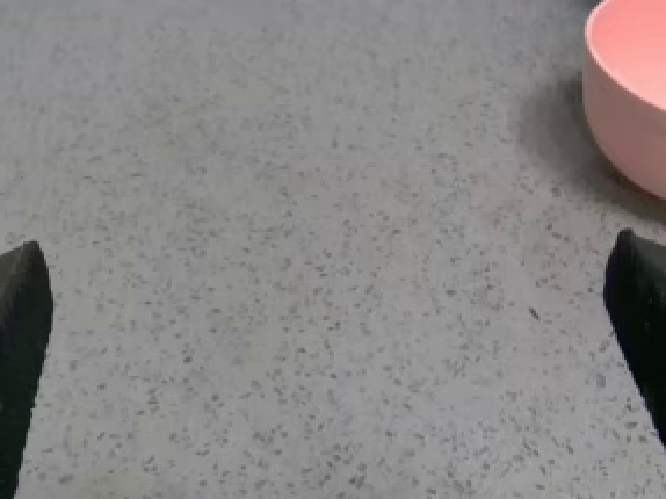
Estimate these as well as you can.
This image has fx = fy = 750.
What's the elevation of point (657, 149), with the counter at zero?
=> 4.3cm
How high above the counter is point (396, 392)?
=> 0.0cm
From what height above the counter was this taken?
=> 24.7cm
